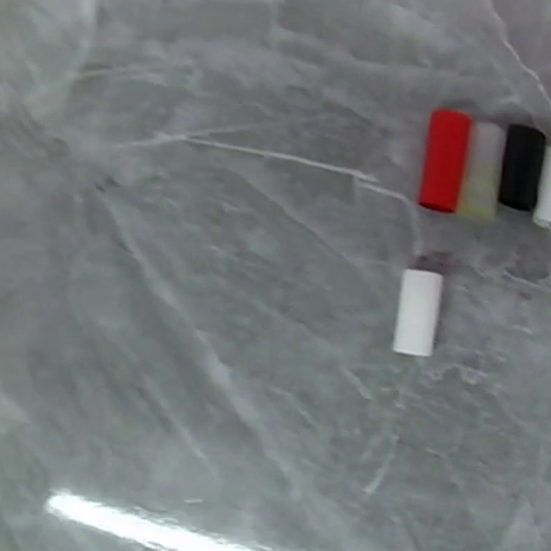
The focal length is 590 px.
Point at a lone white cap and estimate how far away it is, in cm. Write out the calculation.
Location: (419, 311)
Endpoints: (412, 355), (423, 271)
Apparent span = sqrt((423 - 412)**2 + (355 - 271)**2) = 85 px
Physical span ~ 3.2 cm
Distance = focal length * physical span / apparent span = 590 * 3.2 / 85 = 22.2 cm
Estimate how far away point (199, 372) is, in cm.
24.7
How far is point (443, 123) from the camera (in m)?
0.204
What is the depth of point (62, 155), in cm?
26.6
